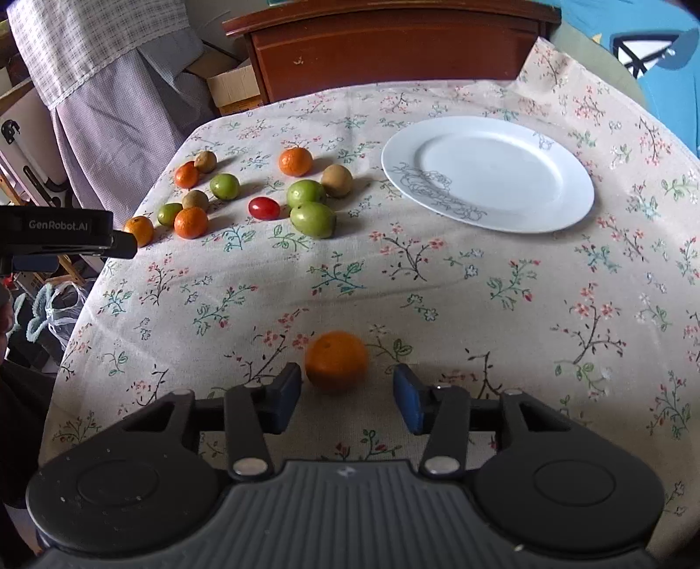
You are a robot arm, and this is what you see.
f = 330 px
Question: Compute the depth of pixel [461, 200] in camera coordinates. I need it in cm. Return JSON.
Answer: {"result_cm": 24.5}

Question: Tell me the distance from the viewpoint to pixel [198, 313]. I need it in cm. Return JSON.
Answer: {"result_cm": 22.1}

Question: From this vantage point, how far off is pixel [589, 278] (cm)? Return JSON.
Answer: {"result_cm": 18.6}

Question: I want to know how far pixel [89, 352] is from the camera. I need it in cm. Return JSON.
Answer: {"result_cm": 21.1}

